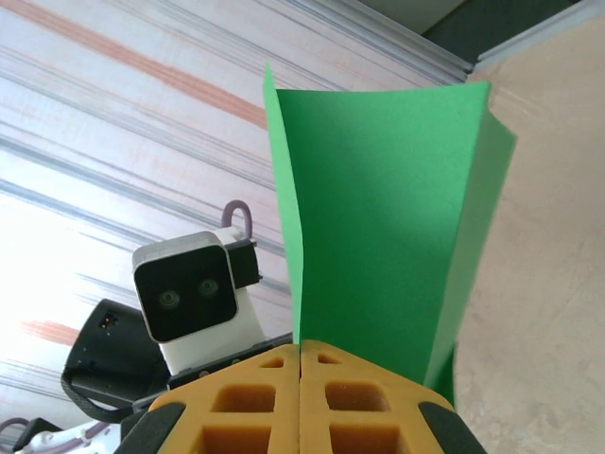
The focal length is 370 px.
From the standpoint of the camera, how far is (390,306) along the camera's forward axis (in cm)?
11.0

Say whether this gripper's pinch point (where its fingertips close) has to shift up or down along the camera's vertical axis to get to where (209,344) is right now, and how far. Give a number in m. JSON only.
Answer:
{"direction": "down", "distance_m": 0.025}

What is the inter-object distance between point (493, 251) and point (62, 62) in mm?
742

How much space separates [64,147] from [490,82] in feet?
2.452

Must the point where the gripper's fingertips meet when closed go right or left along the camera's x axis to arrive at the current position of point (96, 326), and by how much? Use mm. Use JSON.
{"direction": "left", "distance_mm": 125}

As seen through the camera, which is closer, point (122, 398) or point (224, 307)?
point (224, 307)

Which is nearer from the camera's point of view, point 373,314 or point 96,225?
point 373,314

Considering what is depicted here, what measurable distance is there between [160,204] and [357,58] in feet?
1.537

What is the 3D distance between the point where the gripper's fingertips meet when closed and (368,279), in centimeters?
3.0

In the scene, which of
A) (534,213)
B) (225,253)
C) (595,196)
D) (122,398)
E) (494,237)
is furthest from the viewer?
(494,237)

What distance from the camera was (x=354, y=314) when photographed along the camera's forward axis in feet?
0.364

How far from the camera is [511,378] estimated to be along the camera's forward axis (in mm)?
378

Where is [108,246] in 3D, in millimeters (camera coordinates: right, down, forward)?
(-355, 40, 685)

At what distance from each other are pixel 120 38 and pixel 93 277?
1.413 feet

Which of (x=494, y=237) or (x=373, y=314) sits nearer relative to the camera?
(x=373, y=314)

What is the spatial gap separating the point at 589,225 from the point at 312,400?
1.345 ft

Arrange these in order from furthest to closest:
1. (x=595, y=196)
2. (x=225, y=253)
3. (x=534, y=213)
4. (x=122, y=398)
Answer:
(x=534, y=213)
(x=595, y=196)
(x=122, y=398)
(x=225, y=253)

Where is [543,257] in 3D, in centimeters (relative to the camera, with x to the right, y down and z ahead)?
(26.1, 3.5, 39.7)

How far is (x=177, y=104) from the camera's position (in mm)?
673

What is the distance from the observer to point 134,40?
64.7 cm

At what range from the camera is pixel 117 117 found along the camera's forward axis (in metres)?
0.659

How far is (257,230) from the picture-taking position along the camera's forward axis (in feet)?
2.385

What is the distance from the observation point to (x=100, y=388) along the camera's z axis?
223 millimetres

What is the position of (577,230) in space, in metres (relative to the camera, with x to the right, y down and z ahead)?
(0.279, 0.006, 0.372)

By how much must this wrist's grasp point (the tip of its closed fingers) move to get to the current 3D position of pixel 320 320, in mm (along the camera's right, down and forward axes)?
(5, -5, 17)

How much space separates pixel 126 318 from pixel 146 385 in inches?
1.73

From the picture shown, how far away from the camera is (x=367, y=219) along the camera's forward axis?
0.106 meters
